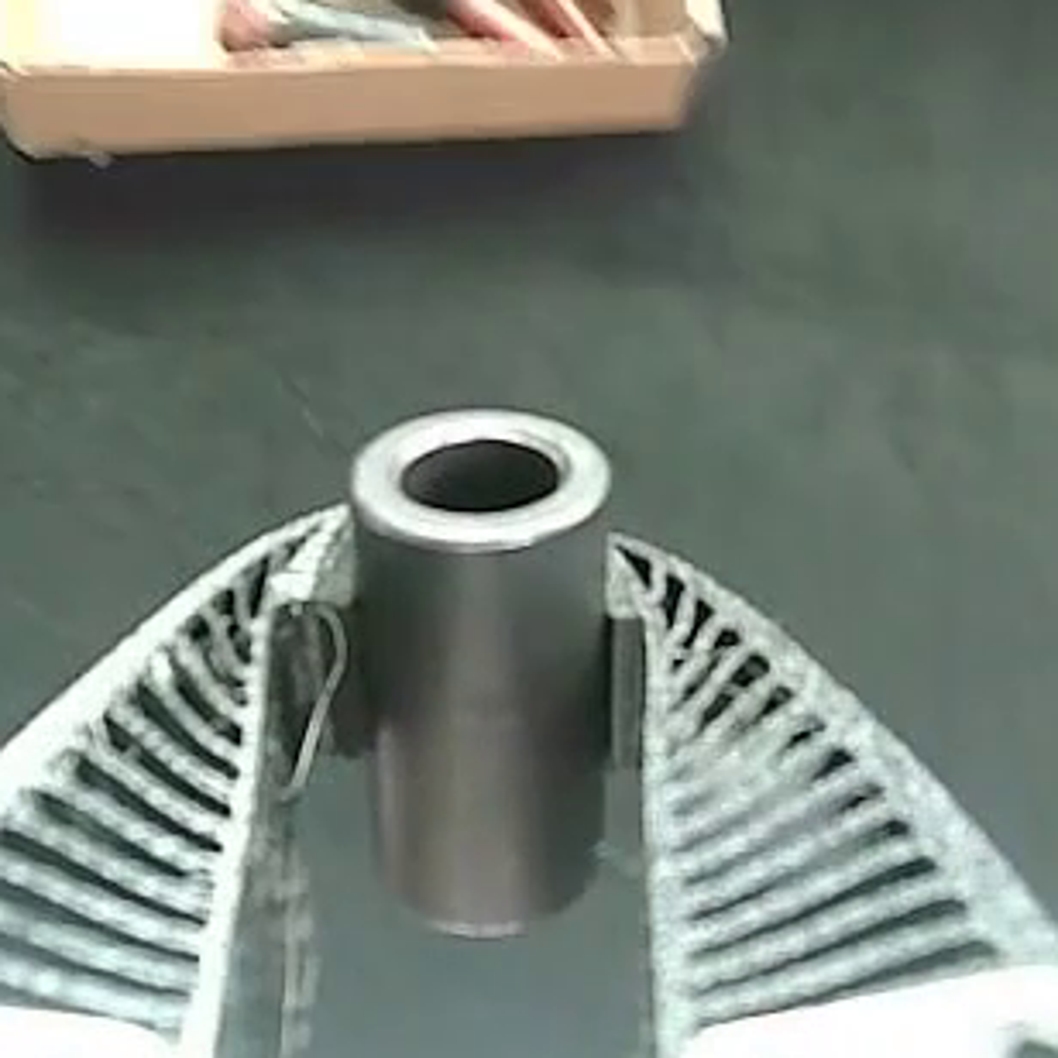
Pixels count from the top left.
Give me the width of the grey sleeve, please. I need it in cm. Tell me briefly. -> The grey sleeve: about 2.1cm.
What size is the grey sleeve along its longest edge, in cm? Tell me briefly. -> 4.3cm.
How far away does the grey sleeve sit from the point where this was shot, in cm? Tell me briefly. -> About 12.1cm from the camera.
